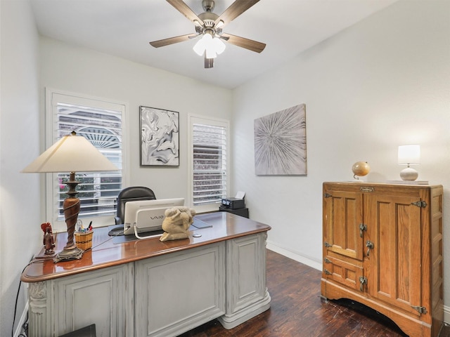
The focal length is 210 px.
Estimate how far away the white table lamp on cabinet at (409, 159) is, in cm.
192.5
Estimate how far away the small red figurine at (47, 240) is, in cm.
138.8
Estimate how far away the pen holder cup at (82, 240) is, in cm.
150.3
